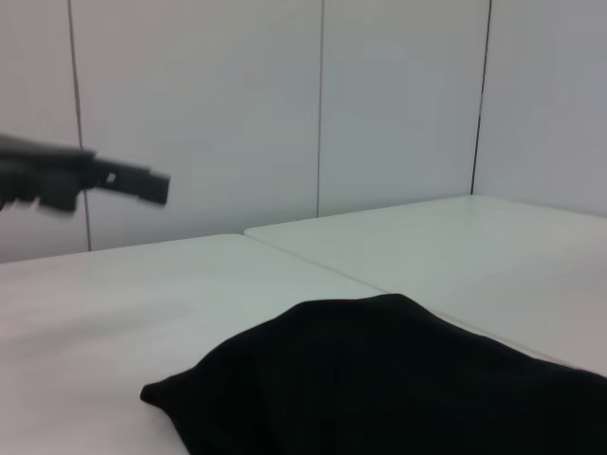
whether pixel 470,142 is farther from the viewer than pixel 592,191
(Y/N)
Y
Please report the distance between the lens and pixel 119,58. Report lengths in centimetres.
Along the camera's viewing axis, pixel 119,58 is 80.8 cm out.
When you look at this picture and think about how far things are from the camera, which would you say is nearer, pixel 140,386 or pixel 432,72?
Depth-wise, of pixel 140,386 and pixel 432,72, the nearer is pixel 140,386.
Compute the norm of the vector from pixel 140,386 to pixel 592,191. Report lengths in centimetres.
Going straight from pixel 140,386 to pixel 592,191 covers 91.0 cm.
